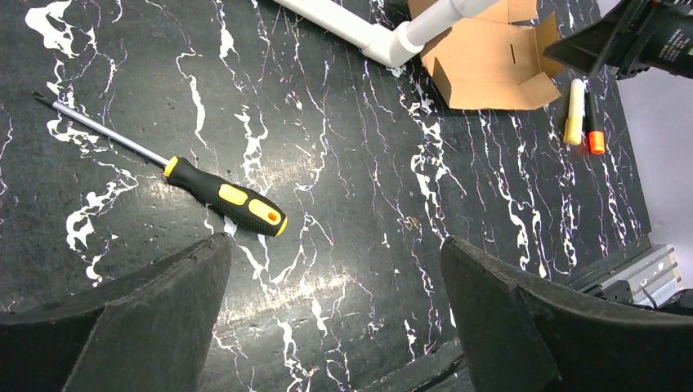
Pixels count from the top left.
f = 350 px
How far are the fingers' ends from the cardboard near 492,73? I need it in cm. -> Approximately 44.5 cm.
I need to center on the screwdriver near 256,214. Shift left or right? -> Left.
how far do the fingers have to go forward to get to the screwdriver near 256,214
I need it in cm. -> Approximately 8.9 cm.
